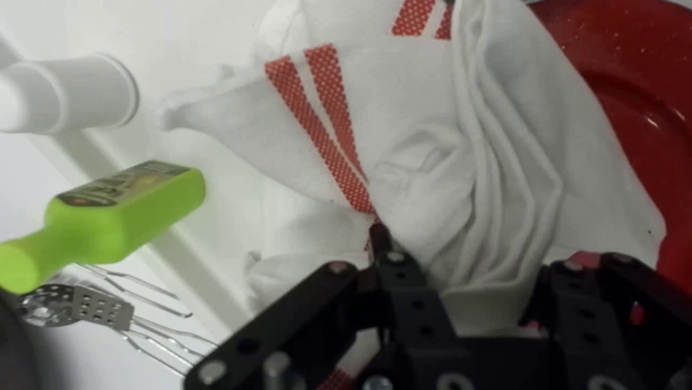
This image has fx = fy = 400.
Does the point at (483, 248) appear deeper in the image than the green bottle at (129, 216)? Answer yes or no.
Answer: No
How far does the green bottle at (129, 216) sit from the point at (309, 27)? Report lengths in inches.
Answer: About 4.9 inches.
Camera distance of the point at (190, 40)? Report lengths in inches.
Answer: Close to 8.9 inches.
